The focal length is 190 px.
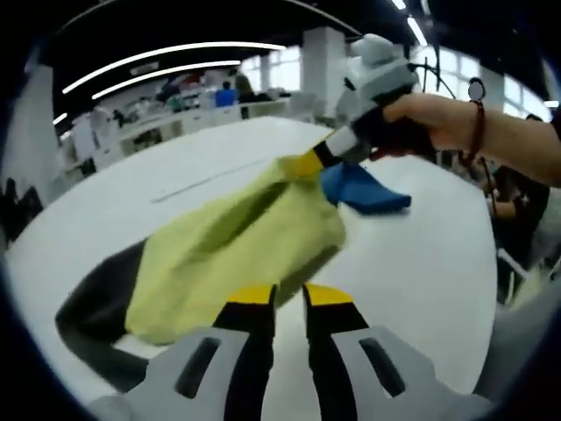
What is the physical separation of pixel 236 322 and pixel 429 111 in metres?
0.207

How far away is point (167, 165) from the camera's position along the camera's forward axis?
0.467m

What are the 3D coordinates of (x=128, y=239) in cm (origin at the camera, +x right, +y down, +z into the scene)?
(-26.2, 5.5, 22.0)

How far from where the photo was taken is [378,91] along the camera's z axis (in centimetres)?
13.8

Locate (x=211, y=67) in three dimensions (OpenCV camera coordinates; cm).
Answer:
(-250.8, -457.7, 453.8)

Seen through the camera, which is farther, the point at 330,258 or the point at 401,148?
the point at 330,258

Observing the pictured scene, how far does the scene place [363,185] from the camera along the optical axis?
33.8 centimetres

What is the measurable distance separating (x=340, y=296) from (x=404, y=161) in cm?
54.7

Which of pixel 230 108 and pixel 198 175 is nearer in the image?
pixel 198 175

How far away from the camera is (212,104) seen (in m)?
2.254

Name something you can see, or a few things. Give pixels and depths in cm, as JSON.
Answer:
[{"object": "garment", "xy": [237, 241], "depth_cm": 20.9}, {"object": "white table", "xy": [422, 263], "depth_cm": 18.9}]

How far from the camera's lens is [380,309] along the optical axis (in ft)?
0.486

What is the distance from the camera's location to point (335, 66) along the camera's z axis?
328.2cm

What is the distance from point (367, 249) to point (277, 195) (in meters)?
0.133

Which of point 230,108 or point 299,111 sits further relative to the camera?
point 299,111

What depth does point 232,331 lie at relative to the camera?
62 millimetres

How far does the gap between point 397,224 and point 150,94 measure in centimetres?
659.2

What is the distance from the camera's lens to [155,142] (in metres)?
3.479
